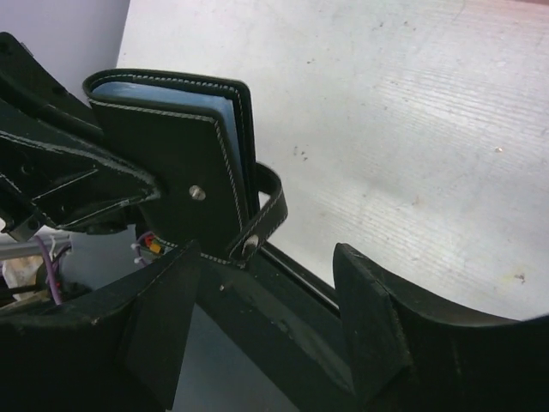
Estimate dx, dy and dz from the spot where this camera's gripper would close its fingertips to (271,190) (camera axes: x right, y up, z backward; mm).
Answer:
(2, 26, -30)

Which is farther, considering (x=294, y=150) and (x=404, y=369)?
(x=294, y=150)

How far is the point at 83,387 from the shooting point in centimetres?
6.1

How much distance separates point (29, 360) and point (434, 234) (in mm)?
319

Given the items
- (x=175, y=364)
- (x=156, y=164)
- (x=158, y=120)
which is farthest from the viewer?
(x=156, y=164)

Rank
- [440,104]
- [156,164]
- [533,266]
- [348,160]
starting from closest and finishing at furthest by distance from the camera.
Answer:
[156,164] < [533,266] < [440,104] < [348,160]

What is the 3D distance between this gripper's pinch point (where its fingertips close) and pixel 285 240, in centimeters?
26.2

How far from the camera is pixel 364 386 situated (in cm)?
10.1

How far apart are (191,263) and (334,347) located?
294mm

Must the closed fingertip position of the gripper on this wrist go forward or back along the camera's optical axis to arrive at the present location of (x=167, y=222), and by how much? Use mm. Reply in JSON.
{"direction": "forward", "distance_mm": 49}

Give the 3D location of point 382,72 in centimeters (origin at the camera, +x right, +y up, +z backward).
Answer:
(10.8, 13.1, -33.2)

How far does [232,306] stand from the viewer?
0.46m

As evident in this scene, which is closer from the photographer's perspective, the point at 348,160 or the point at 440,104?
the point at 440,104

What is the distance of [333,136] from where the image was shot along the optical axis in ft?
1.20

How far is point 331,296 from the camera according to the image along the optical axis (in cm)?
37.6

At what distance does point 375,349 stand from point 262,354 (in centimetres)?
37.9

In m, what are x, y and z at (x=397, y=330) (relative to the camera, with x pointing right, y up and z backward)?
(0.028, -0.029, -0.076)

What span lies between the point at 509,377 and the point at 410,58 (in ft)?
1.08

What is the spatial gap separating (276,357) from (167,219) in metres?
0.30

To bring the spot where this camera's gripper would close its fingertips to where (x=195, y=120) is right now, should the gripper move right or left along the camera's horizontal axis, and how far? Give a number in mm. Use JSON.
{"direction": "left", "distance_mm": 28}

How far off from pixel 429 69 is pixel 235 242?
0.25 metres

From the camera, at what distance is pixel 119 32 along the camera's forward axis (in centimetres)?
66.3

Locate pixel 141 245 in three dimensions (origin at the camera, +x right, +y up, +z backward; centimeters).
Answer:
(-23.0, -7.2, -58.7)

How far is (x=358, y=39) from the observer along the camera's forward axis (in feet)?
1.13

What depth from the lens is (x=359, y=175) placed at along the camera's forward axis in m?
0.35

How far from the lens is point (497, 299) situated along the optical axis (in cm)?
28.1

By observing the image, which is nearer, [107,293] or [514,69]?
[107,293]
